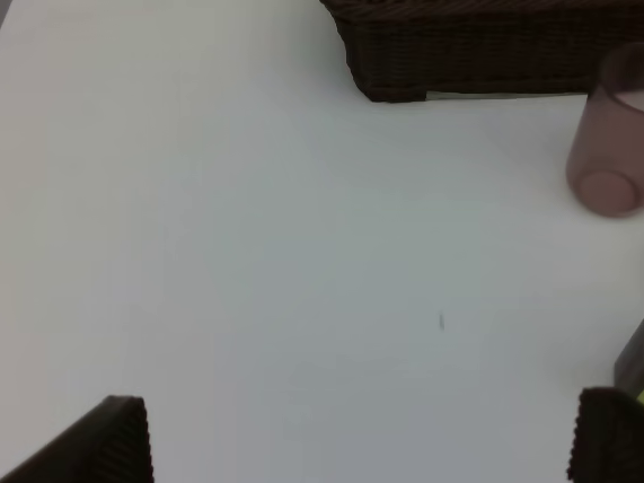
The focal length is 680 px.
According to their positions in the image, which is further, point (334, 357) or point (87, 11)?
point (87, 11)

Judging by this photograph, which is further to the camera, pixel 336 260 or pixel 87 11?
pixel 87 11

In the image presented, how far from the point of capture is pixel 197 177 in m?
0.533

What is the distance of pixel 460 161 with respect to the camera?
1.752 ft

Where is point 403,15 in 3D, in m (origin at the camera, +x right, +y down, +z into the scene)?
(0.055, -0.153, 0.466)

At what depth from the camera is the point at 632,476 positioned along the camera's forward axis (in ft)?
0.335

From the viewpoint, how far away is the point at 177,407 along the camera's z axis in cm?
41.3

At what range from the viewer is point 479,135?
0.551 m

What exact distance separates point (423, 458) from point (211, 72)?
0.385 metres

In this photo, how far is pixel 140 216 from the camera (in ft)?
1.672

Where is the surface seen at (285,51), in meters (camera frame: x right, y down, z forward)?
(-0.033, -0.174, 0.628)

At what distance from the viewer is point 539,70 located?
1.748 feet

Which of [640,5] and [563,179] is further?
[563,179]

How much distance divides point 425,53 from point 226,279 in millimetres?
225

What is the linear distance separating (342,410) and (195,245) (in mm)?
163

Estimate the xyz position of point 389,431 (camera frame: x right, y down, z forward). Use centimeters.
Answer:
(3.9, 11.0, 39.9)

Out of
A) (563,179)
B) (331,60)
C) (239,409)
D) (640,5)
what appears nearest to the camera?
(239,409)

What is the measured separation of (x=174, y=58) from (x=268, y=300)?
0.283m

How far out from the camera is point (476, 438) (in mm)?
395

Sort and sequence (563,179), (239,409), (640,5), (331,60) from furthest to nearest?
(331,60) → (563,179) → (640,5) → (239,409)

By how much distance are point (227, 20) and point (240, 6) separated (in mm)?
27

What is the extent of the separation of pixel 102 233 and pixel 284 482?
0.228 m

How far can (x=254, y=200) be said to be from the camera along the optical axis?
516mm
